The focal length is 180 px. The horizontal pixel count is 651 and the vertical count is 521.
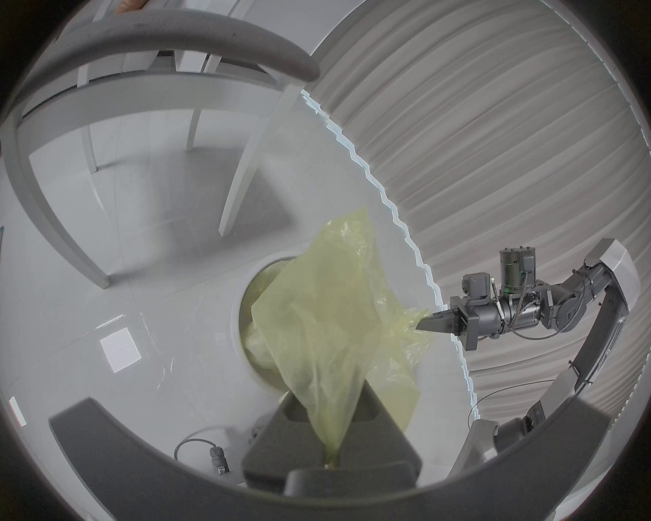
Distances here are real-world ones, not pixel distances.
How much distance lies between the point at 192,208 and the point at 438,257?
4.857 feet

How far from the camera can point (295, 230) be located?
0.62 metres

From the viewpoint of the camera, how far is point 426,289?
120.5 centimetres

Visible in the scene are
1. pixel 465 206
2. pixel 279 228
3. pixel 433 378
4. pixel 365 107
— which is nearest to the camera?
pixel 279 228

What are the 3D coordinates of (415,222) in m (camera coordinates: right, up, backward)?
(0.679, 0.294, -1.235)

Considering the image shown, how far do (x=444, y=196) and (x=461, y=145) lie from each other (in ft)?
1.22

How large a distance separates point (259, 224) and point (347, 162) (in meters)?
0.96

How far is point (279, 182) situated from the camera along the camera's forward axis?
0.66m

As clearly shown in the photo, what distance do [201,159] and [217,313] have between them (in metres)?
0.52

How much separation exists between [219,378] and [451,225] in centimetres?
145.8

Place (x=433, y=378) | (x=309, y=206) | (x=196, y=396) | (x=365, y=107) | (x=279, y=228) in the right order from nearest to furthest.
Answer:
(x=196, y=396), (x=279, y=228), (x=309, y=206), (x=433, y=378), (x=365, y=107)

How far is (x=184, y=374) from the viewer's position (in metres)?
0.27

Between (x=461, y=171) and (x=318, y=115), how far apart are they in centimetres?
129.7

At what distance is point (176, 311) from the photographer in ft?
1.02

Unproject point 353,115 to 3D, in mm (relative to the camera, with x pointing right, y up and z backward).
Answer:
(234, 1250, -1221)

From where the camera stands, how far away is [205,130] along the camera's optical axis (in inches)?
20.47

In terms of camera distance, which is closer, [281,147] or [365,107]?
[281,147]

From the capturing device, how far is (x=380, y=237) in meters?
1.01

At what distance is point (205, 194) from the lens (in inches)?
17.71

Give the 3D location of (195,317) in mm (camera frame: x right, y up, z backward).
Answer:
(-298, -127, -331)

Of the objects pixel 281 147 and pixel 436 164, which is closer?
pixel 281 147

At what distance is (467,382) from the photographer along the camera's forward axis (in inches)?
47.06
